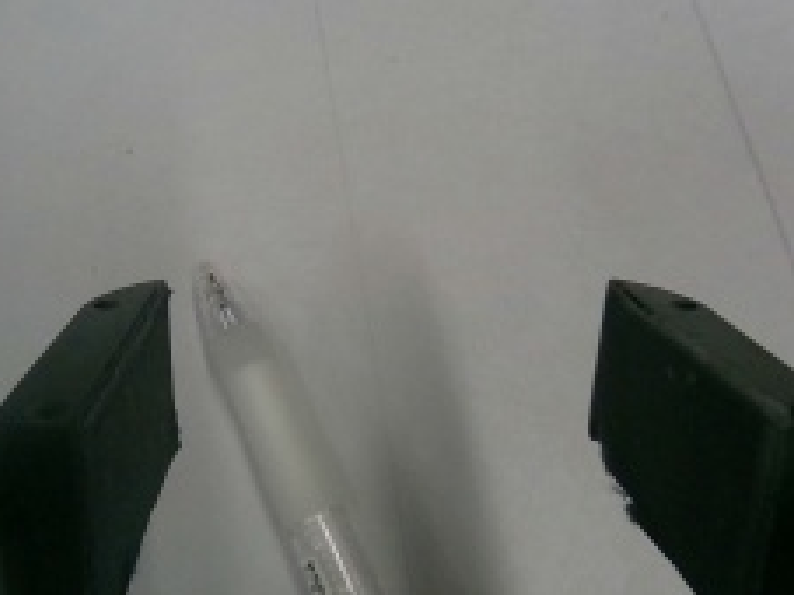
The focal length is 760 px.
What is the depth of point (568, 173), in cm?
16.9
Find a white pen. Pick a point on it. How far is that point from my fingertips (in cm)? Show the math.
Where the fingertips would meet: at (376, 350), depth ≈ 11.2 cm
White pen: at (295, 467), depth ≈ 14.7 cm
Forward = object depth − fingertip depth = 14.7 − 11.2 = 3.5 cm
Right of the fingertips ≈ -1.3 cm
Down from the fingertips ≈ 2.5 cm
Total distance = √(forward² + right² + down²) = √(3.5² + (-1.3)² + 2.5²) = 4.5 cm
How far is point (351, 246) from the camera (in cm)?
16.4
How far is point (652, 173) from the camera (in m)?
0.168
